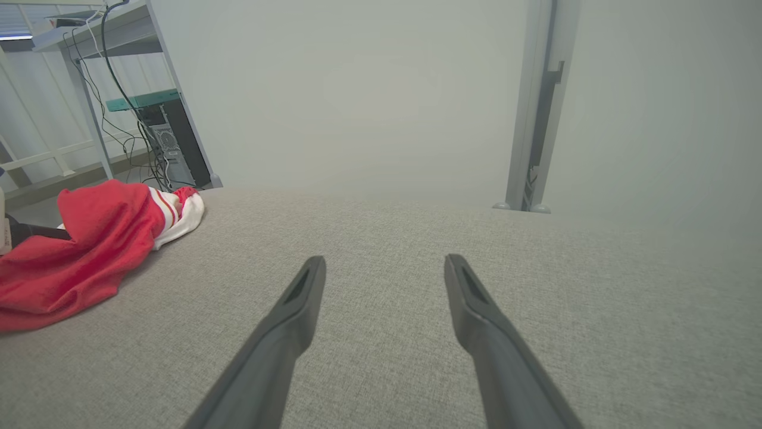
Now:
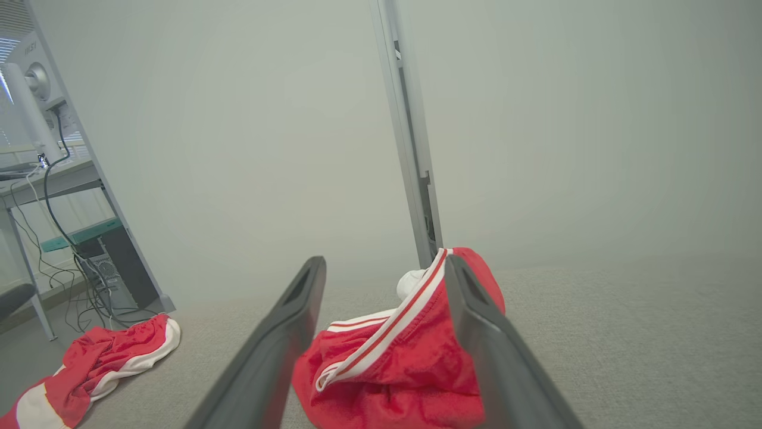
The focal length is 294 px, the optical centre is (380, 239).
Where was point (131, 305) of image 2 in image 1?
[189, 181]
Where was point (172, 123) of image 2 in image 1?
out of view
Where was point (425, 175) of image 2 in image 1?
[556, 68]
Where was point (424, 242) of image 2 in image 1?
[520, 168]
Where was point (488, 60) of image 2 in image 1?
out of view
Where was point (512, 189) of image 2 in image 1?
[685, 114]
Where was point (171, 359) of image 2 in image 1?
[183, 243]
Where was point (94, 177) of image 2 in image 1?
[151, 32]
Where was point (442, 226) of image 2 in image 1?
[554, 151]
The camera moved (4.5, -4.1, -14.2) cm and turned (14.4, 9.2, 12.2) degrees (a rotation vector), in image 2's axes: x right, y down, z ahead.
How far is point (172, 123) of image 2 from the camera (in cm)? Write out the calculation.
Match in image 1: out of view, so can't triangulate
Depth by eye ≈ 80.8 cm
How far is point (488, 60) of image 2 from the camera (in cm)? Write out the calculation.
Match in image 1: out of view, so can't triangulate
Depth by eye ≈ 59.7 cm
